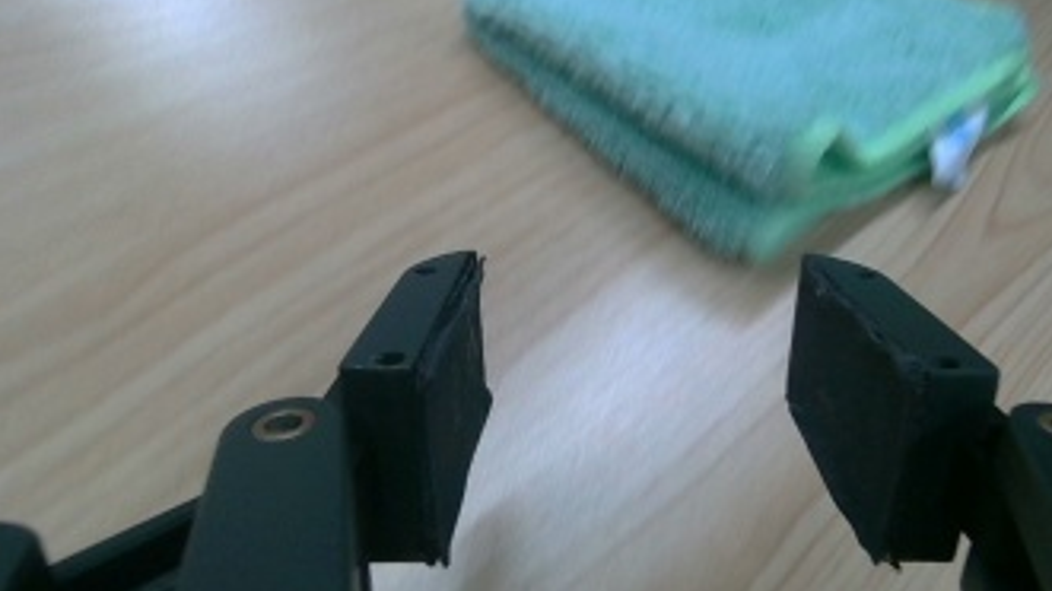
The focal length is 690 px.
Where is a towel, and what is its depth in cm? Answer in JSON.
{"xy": [761, 65], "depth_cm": 18.1}
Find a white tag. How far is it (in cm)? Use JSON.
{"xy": [958, 141], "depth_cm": 18.1}
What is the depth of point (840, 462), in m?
0.08
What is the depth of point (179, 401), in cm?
13.9
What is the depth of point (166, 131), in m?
0.18
